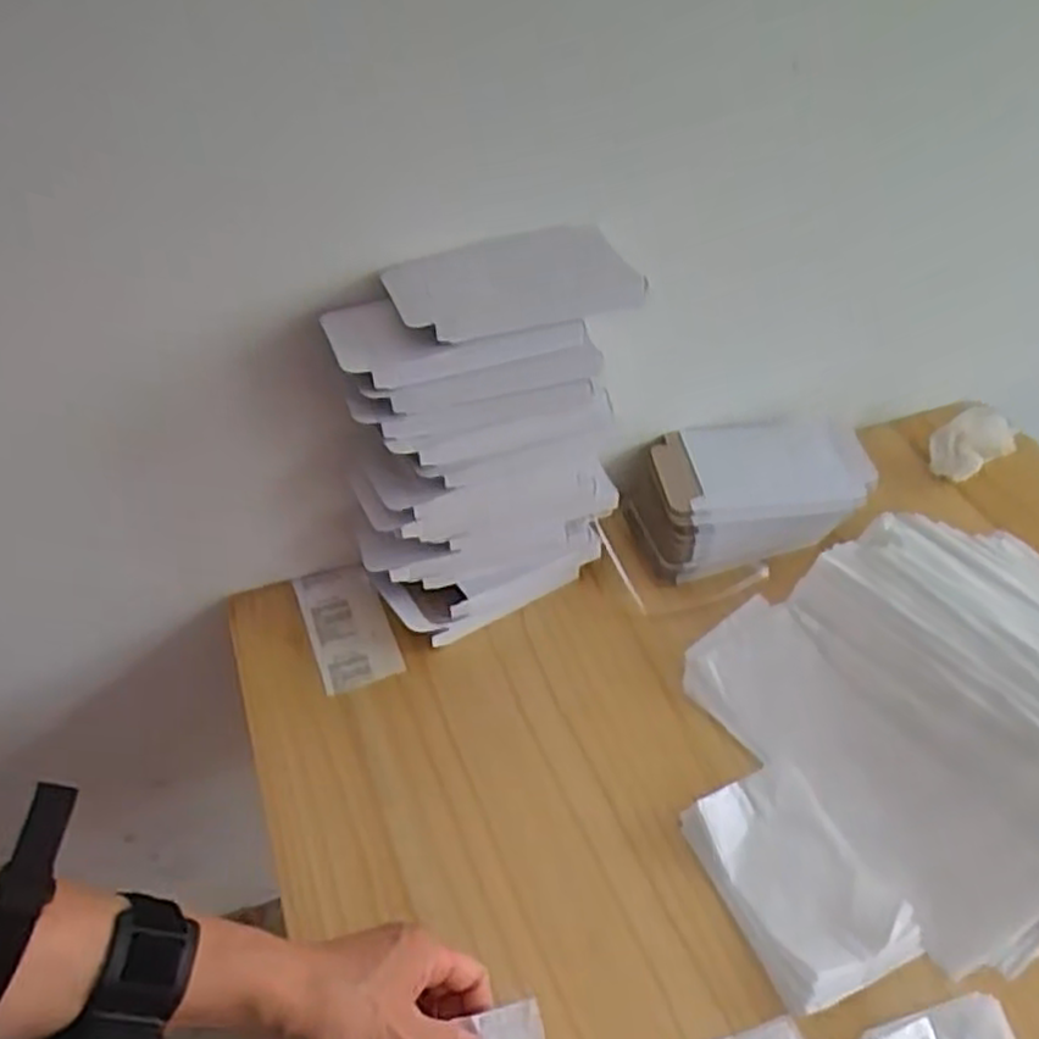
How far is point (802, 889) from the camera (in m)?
0.541
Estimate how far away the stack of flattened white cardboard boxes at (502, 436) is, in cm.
65.0
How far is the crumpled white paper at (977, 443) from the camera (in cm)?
82.7
